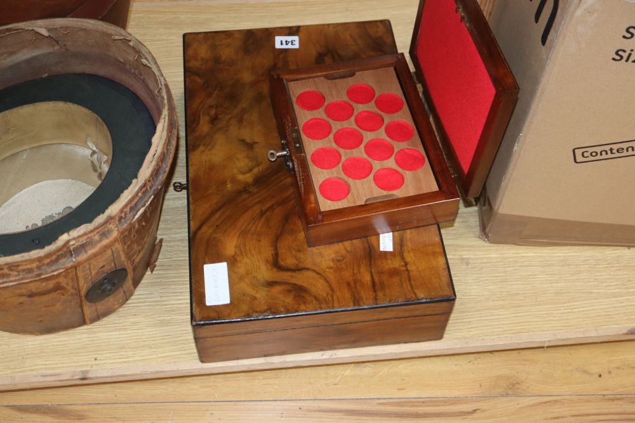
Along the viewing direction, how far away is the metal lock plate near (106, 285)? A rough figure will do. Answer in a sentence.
In this image, the depth of the metal lock plate near (106, 285) is roughly 41 in.
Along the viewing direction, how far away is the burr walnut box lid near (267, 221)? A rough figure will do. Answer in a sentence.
In this image, the depth of the burr walnut box lid near (267, 221) is roughly 43 in.
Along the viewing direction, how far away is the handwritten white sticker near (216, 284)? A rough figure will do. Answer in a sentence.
In this image, the depth of the handwritten white sticker near (216, 284) is roughly 41 in.
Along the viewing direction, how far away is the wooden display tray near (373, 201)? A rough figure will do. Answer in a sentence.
In this image, the depth of the wooden display tray near (373, 201) is roughly 42 in.
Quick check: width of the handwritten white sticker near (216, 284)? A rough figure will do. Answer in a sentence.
The handwritten white sticker near (216, 284) measures 1 in across.
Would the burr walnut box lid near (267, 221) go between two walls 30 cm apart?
Yes.
